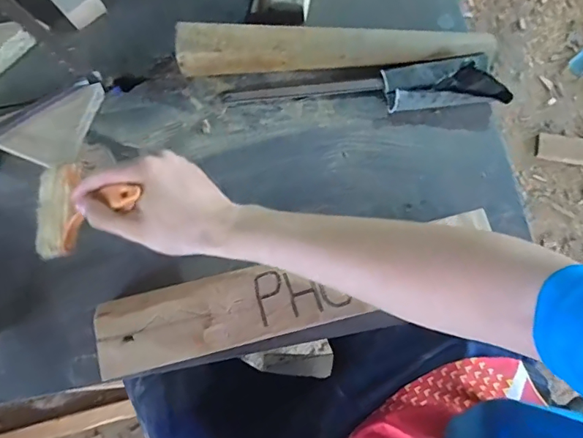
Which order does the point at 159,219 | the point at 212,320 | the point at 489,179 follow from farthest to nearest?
the point at 489,179 → the point at 212,320 → the point at 159,219

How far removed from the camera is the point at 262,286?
45.2cm

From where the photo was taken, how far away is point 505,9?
1.447 m

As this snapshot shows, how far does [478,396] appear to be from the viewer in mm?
452

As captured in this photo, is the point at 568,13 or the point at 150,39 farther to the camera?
the point at 568,13

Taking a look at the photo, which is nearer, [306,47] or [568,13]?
[306,47]

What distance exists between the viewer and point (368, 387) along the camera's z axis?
0.496 m

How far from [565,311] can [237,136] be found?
0.368m

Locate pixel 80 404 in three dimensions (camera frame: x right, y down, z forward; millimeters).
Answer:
(-509, 447, 1138)

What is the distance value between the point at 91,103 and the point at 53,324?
0.239 meters

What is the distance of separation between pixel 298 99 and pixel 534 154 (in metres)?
1.072

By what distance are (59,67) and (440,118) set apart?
41.7cm

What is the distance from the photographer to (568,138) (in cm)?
130.3

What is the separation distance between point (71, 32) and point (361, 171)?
384 millimetres

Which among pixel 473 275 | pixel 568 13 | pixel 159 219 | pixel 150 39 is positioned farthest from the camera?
pixel 568 13

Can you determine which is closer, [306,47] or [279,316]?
[279,316]

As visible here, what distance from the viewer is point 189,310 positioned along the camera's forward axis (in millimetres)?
442

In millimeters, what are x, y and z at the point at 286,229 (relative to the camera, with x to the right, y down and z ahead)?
(-4, 8, 372)

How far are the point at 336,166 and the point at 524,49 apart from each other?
1.242 metres

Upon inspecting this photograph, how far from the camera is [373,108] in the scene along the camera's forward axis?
527 millimetres

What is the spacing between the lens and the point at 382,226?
0.358m

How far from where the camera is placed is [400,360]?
49.0 centimetres

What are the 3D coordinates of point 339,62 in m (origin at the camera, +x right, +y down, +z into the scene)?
(0.056, -0.181, 0.520)
